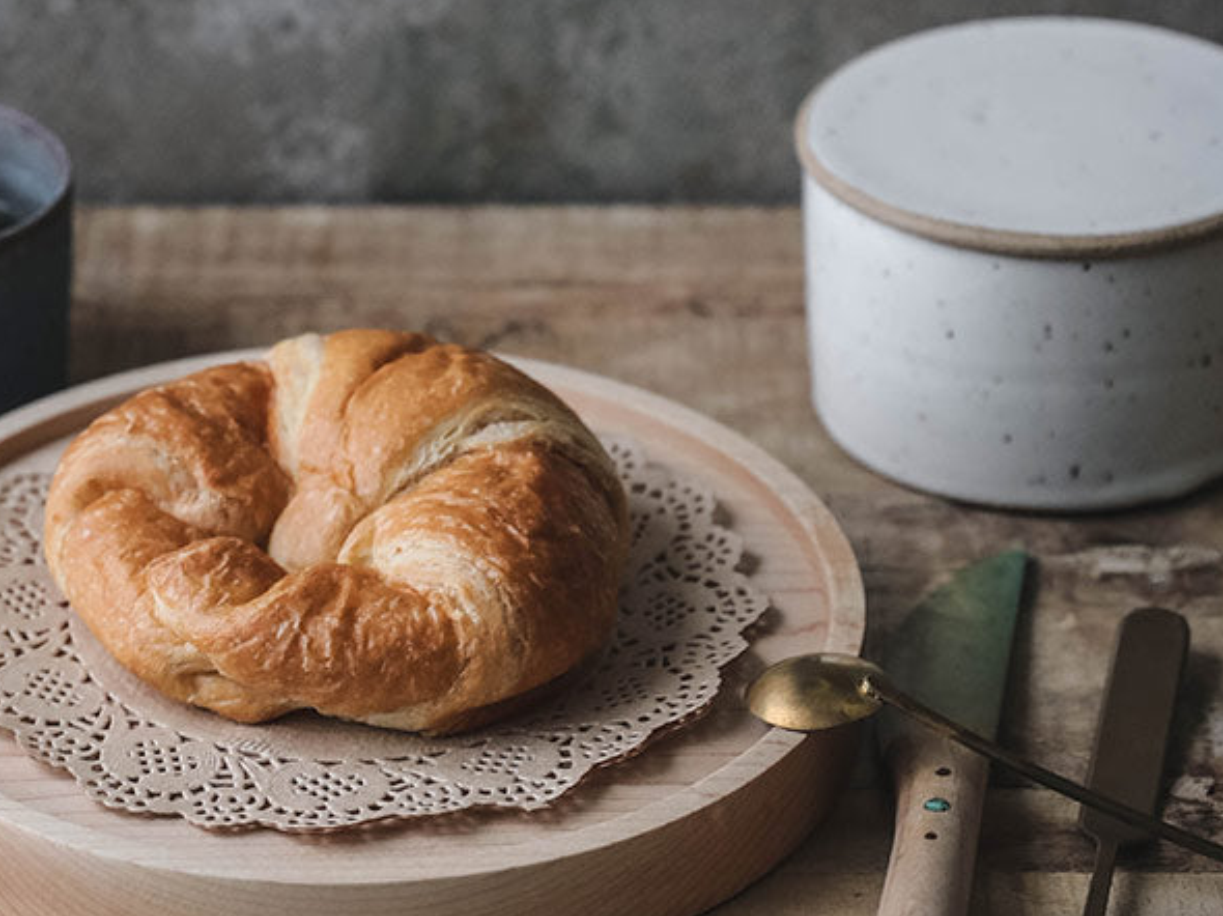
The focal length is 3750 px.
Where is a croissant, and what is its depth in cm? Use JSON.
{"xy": [343, 531], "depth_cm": 83.0}
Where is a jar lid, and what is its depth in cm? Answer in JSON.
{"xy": [1058, 133], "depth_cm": 93.1}
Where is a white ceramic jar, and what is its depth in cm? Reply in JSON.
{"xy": [1049, 258], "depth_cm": 88.7}
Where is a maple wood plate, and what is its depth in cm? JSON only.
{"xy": [359, 873], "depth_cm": 75.8}
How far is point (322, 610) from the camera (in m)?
0.789
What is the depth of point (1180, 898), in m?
0.789
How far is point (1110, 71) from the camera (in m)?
0.958
